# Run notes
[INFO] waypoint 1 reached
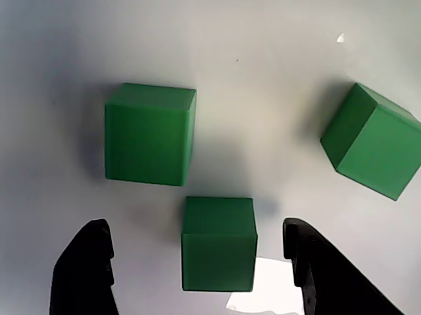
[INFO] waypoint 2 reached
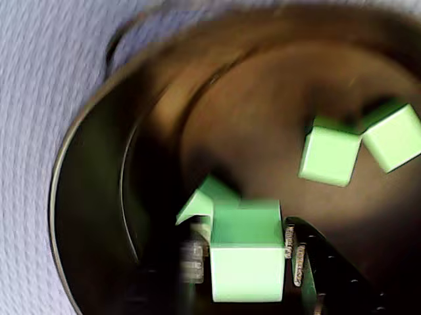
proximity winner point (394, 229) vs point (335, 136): point (335, 136)
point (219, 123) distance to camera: 7.0 inches
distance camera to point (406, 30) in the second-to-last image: 3.7 inches
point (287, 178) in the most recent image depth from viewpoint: 7.2 inches
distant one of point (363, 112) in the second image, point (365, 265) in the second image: point (365, 265) in the second image
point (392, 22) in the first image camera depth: 3.7 inches
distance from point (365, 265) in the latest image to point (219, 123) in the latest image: 4.6 inches
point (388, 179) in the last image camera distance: 6.8 inches
